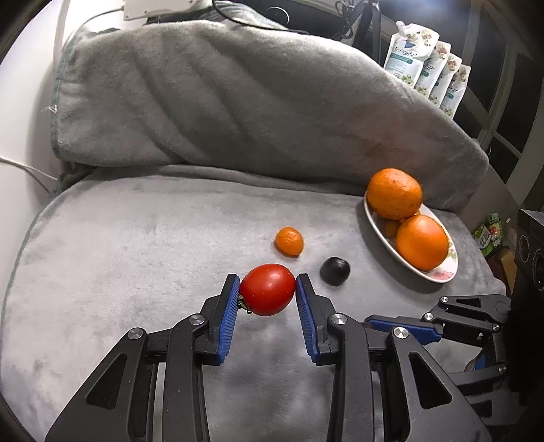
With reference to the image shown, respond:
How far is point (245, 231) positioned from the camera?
0.21m

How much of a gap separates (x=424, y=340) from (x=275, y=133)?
0.24m

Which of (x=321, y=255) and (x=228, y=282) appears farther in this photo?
(x=321, y=255)

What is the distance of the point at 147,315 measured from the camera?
0.425 ft

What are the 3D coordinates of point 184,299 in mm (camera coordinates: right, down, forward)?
(-65, 57, 148)

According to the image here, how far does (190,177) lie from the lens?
0.25 m

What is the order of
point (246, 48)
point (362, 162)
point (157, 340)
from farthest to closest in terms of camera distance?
point (362, 162) → point (246, 48) → point (157, 340)

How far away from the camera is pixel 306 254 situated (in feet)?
0.67

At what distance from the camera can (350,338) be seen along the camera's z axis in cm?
6.6

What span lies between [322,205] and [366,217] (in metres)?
0.07

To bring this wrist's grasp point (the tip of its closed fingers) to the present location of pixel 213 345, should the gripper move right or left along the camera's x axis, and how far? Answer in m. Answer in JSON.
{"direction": "left", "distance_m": 0.021}

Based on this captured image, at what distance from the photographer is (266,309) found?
0.365 ft

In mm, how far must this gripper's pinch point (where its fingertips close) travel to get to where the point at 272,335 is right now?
50

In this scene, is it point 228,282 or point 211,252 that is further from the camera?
point 211,252

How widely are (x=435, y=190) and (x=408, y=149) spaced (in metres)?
0.17

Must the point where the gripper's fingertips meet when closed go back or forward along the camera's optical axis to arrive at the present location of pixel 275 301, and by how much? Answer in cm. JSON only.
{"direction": "back", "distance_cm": 2.0}

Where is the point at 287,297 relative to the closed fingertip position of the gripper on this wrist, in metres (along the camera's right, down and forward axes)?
(0.011, 0.006, -0.016)

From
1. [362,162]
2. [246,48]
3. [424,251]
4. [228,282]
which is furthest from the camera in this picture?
[362,162]

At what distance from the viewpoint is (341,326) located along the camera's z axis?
0.07 metres

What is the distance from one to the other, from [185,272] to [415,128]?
1.116ft

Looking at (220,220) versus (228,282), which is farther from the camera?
(220,220)

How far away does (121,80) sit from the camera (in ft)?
0.48

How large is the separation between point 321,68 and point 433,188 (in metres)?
0.33

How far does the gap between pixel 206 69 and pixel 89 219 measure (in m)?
0.20

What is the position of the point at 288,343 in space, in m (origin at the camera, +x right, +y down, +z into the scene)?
(0.015, 0.089, 0.141)

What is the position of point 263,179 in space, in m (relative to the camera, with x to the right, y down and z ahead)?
(-0.006, -0.061, 0.271)

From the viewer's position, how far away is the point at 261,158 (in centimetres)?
25.0
